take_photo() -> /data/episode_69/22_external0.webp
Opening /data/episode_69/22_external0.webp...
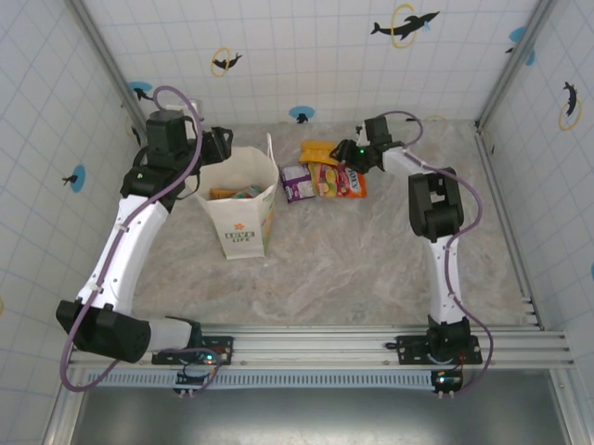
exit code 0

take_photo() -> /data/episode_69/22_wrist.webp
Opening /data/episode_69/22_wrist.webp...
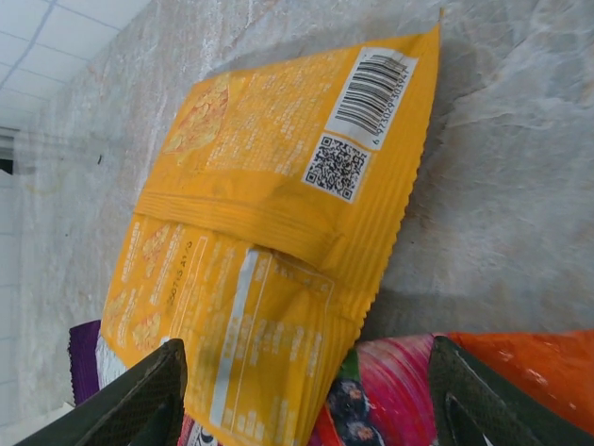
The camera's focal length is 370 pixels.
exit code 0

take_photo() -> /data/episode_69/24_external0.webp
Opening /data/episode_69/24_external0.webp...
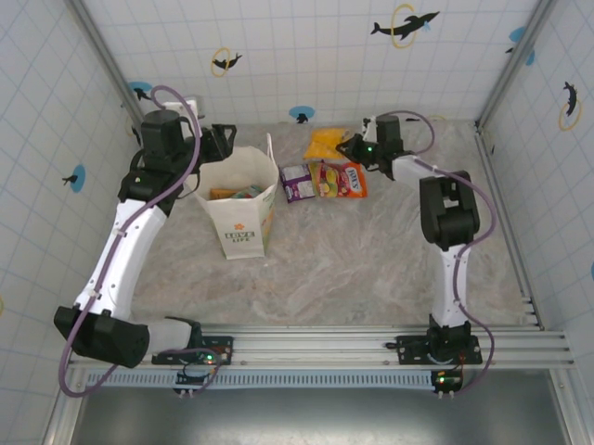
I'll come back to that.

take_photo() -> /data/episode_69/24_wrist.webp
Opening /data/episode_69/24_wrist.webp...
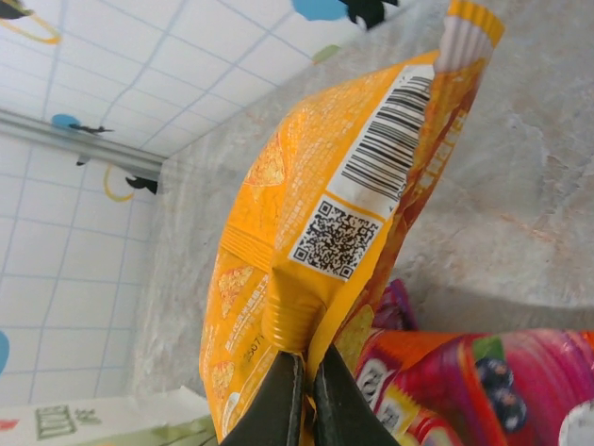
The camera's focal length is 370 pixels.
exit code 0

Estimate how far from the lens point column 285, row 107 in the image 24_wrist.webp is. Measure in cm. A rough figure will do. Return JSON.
{"estimate_cm": 34}
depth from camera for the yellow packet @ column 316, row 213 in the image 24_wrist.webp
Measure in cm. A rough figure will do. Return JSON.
{"estimate_cm": 8}
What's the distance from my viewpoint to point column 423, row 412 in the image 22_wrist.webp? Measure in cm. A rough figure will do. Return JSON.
{"estimate_cm": 9}
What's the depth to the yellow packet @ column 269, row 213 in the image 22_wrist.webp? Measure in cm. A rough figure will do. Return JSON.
{"estimate_cm": 10}
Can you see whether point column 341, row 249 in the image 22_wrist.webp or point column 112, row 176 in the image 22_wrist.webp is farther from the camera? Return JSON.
{"estimate": "point column 112, row 176 in the image 22_wrist.webp"}
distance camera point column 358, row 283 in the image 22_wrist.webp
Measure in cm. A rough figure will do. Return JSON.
{"estimate_cm": 10}
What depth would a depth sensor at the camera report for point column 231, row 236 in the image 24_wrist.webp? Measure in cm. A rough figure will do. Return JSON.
{"estimate_cm": 15}
